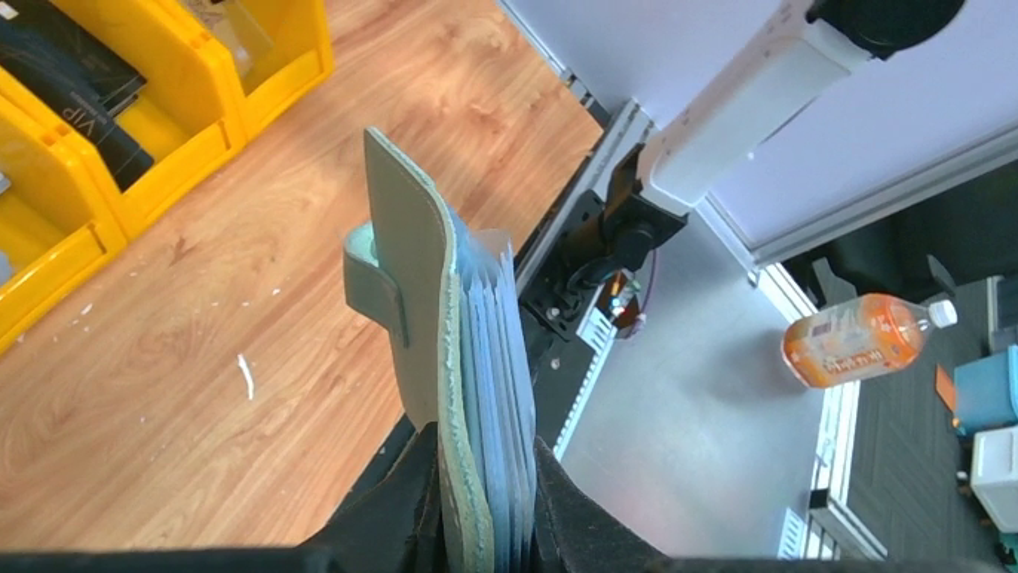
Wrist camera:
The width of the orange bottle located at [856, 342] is 10.5 cm.
